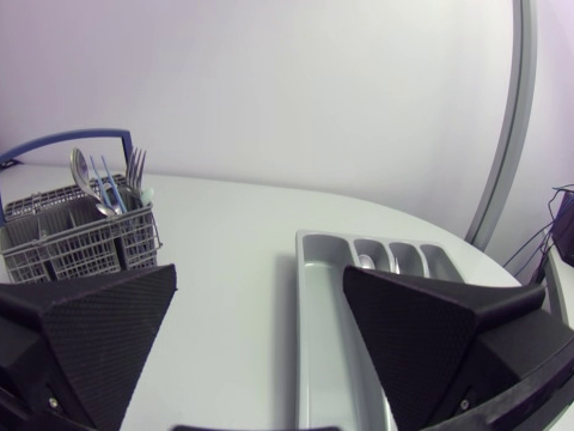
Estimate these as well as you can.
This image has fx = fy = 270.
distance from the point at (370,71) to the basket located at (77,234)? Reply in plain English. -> They're about 72.6 centimetres apart.
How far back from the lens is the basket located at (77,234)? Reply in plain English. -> Its depth is about 24.1 centimetres.
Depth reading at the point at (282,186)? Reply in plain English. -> The depth is 76.9 centimetres.
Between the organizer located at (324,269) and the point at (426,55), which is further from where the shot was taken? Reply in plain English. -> The point at (426,55) sits farther back.
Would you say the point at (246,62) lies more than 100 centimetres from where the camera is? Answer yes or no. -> no
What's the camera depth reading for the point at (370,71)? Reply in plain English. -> Depth: 62.7 centimetres.
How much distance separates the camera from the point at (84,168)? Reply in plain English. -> Approximately 28.4 centimetres.
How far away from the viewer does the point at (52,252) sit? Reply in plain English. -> 22.2 centimetres from the camera.
